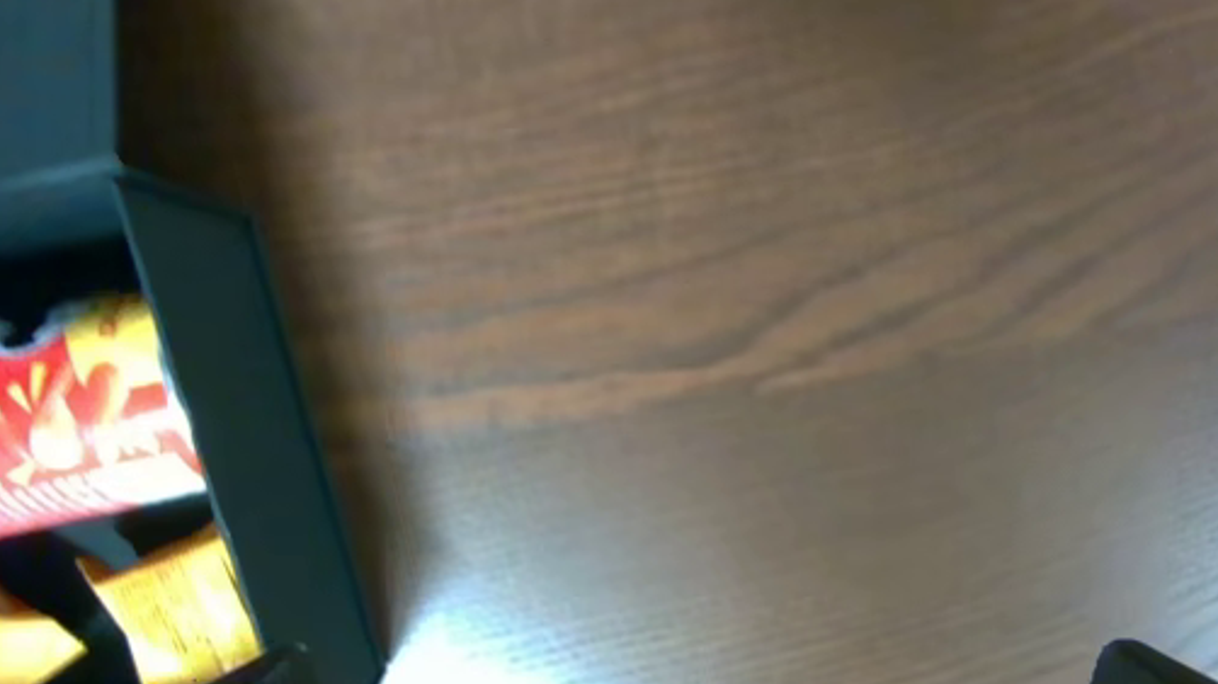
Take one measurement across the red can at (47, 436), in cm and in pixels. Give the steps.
Real size ~ 5.4 cm
Edge pixels: (27, 341), (66, 521)
Size in the image = sqrt((66 - 27)**2 + (521 - 341)**2) = 184 px
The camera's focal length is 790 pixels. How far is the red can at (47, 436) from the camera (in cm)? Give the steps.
Distance = focal length * real size / size in the image = 790 * 5.4 / 184 = 23.2 cm
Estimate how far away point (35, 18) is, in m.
0.209
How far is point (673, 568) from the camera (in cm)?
31.8
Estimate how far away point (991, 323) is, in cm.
32.7
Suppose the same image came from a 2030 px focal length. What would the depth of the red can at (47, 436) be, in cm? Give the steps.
Distance = focal length * real size / size in the image = 2030 * 5.4 / 184 = 59.6 cm
